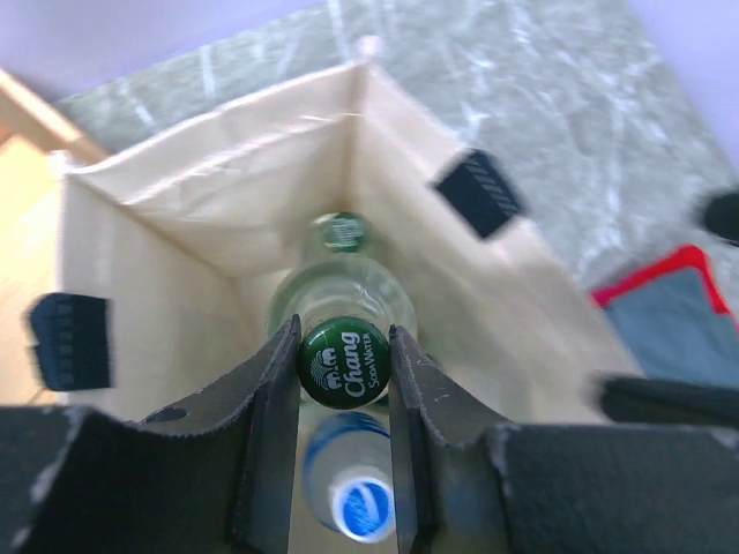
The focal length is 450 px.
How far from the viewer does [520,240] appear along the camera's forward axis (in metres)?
0.20

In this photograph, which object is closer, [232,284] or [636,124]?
[232,284]

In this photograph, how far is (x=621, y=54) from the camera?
529 mm

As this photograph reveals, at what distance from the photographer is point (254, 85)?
46.7 centimetres

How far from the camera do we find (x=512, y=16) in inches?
20.45

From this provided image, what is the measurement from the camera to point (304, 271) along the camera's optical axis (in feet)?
0.61

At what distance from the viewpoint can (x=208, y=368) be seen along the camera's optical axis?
29.4cm

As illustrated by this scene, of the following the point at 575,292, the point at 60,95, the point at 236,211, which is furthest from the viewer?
the point at 60,95

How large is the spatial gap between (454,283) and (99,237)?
18.7 cm

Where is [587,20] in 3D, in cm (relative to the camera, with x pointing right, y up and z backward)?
(26.1, 30.9, -53.2)

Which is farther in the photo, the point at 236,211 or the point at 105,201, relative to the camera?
the point at 236,211

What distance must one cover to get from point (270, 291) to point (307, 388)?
1.131ft

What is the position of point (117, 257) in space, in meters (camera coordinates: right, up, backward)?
(-0.115, 0.010, -0.206)

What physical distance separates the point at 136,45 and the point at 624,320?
1.736 feet

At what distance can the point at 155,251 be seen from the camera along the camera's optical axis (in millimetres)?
245

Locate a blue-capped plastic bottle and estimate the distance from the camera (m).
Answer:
[364,502], 0.030 m

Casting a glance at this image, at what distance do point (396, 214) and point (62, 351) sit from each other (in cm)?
18.2

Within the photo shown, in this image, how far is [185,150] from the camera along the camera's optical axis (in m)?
0.20
